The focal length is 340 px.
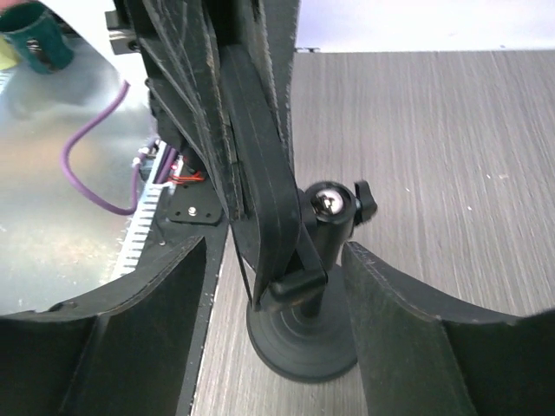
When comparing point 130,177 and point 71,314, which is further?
point 130,177

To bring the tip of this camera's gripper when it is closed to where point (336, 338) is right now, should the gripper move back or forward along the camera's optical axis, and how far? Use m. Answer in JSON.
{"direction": "forward", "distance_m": 0.170}

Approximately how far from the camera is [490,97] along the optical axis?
1.580 feet

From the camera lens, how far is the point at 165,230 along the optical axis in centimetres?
42.4

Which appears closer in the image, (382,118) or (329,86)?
(382,118)

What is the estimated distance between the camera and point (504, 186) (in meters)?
0.409

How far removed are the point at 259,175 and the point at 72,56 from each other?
71.6 cm

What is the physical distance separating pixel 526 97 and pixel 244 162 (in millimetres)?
541

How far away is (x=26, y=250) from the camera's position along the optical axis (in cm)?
43.2

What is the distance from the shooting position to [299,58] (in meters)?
0.567

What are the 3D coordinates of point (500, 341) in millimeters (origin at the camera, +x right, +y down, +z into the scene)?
(30, 18, 45)

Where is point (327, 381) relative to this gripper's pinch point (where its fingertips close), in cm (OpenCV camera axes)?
(4.8, 14.6, 16.7)

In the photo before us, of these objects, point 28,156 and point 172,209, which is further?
point 28,156

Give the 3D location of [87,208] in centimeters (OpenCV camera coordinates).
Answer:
(-25.9, 0.1, 45.5)

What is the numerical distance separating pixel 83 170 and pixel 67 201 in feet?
0.175

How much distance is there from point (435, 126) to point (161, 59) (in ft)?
1.406

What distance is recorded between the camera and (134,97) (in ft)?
1.839

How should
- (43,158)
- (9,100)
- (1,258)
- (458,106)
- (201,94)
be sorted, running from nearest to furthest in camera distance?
(201,94), (1,258), (458,106), (43,158), (9,100)

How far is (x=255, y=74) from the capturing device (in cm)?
10.9

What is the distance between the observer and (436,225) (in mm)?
393

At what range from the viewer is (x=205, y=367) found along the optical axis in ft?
1.124

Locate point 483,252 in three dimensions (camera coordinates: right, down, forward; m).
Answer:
(0.226, 0.050, 0.372)

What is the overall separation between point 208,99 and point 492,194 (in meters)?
0.410

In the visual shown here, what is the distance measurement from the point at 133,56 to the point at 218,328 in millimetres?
287

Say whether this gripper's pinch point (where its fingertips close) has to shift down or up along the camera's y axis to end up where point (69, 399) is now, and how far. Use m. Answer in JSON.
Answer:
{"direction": "down", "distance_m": 0.016}

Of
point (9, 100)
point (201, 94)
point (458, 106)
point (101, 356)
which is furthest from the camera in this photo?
point (9, 100)

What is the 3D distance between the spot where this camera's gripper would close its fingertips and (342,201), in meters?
0.043
